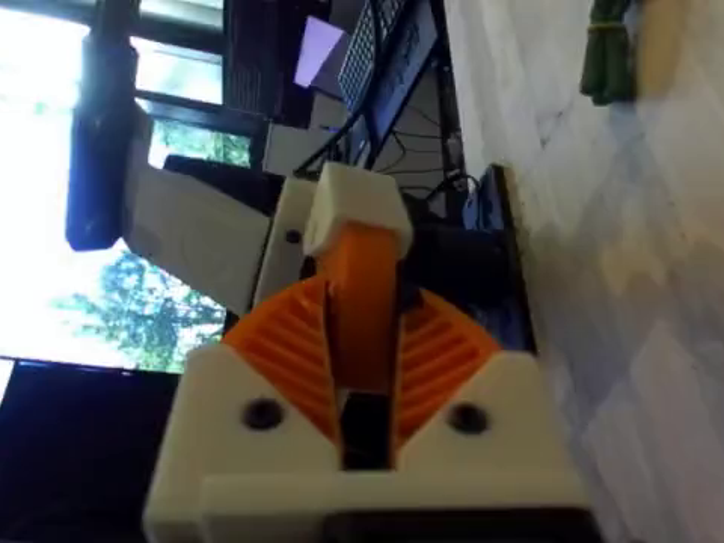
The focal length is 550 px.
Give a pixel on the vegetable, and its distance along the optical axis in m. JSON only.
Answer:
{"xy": [608, 55], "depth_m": 0.333}

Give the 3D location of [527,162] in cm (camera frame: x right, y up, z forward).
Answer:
(13.5, 9.0, 45.3)

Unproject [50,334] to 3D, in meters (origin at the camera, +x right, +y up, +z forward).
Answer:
(-1.591, -0.320, 2.801)

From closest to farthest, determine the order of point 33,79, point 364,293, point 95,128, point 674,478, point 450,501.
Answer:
point 450,501 < point 364,293 < point 674,478 < point 95,128 < point 33,79

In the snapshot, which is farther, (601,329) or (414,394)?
(601,329)

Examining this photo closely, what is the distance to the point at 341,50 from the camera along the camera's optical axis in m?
1.665

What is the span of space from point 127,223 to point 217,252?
0.058 meters

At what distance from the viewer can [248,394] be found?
0.483 feet

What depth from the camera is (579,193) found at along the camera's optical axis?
0.372 metres

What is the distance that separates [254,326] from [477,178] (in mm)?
428

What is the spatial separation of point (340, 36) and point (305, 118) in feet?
1.768

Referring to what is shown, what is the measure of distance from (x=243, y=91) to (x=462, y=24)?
1.549 m

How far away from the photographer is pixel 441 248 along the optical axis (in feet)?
1.460

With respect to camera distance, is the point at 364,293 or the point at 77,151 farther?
the point at 77,151

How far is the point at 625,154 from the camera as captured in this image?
331 mm

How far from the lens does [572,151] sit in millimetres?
390

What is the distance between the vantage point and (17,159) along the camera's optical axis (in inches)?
118.21

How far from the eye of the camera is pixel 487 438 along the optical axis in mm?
136
